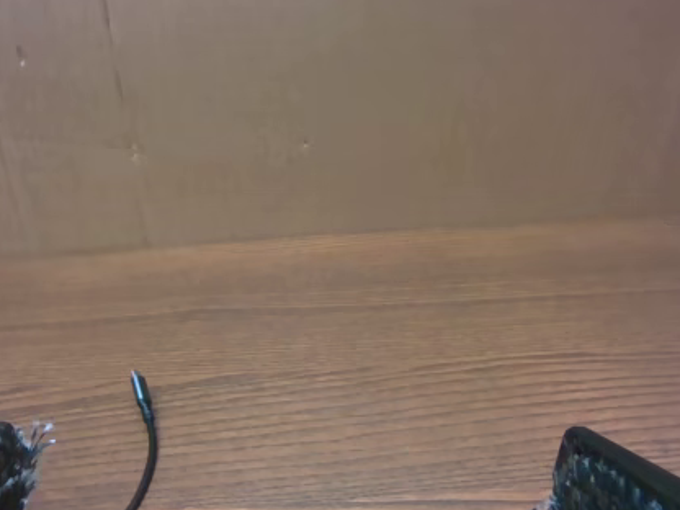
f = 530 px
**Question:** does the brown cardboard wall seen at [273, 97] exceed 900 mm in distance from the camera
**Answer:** No

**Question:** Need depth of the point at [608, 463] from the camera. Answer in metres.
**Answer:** 0.082 m

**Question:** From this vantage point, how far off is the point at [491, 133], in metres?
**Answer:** 0.607 m

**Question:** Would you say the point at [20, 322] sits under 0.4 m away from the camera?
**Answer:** No

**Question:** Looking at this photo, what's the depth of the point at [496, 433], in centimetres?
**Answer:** 34.6 cm

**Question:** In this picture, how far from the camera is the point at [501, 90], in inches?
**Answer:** 23.1 in

